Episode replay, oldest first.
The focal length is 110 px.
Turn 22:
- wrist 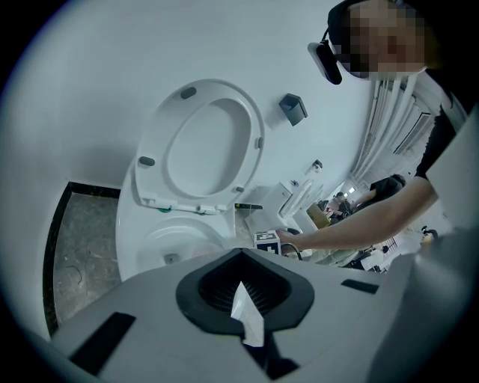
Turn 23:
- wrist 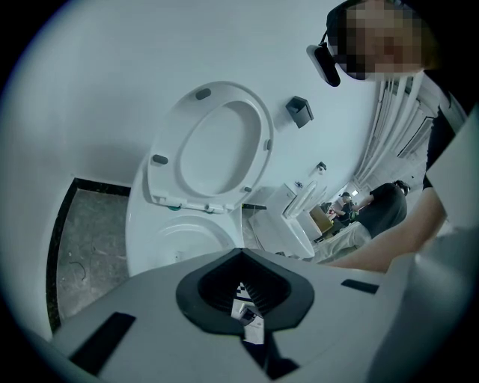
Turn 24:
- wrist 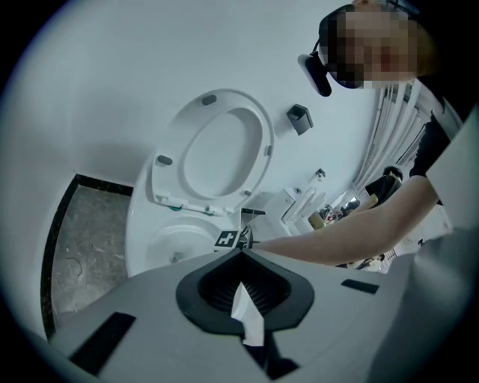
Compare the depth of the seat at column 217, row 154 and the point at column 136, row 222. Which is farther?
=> The seat at column 217, row 154.
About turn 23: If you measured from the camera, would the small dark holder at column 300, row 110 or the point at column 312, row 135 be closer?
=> The small dark holder at column 300, row 110.
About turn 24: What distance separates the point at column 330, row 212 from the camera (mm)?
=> About 1908 millimetres.
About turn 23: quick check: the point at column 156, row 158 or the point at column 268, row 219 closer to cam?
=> The point at column 156, row 158.
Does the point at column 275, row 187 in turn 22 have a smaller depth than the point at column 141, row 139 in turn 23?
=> No.
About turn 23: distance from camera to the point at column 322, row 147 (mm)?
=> About 1030 millimetres.
